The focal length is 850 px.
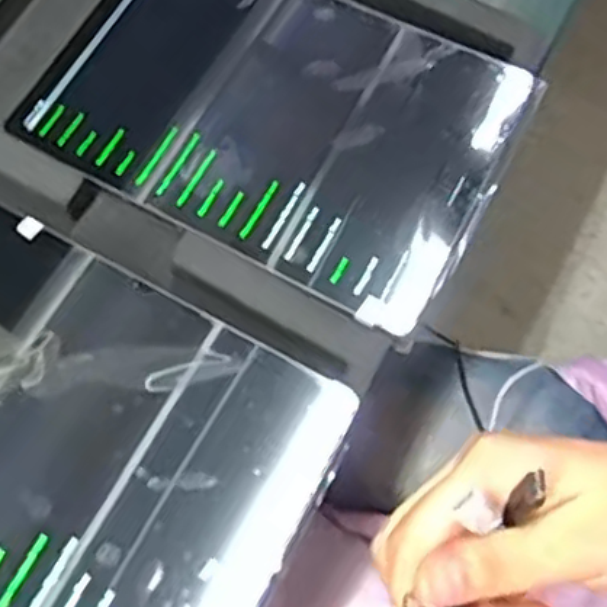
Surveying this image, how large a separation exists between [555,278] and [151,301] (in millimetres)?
924

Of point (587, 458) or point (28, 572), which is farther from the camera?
point (28, 572)

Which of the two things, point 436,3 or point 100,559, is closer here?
point 100,559

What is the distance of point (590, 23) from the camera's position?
1343 mm

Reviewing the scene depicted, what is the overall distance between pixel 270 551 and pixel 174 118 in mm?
230

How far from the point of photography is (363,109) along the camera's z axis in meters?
0.459

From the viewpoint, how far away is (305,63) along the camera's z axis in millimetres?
472

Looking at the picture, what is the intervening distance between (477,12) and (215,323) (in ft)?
0.776

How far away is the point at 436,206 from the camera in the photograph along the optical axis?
0.439 m

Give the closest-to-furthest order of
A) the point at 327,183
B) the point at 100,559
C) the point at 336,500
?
the point at 100,559
the point at 327,183
the point at 336,500

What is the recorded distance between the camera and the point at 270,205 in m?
0.444

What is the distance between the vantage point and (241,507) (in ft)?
1.307

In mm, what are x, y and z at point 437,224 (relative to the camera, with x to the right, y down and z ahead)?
(69, -42, 435)

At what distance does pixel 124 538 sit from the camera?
39.7 cm

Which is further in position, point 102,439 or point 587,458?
point 102,439

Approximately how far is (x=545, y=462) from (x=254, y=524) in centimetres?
14.6

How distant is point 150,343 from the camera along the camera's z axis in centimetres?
42.3

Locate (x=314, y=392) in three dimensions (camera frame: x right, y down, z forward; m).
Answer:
(0.005, 0.041, 0.410)

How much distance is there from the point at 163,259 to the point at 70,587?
0.156 m

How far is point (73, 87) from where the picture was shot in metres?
0.469

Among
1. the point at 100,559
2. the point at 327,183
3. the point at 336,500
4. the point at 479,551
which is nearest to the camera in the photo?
the point at 479,551

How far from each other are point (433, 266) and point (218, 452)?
5.42 inches

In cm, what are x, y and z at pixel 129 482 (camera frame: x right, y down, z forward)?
(-8.0, 8.0, 40.4)
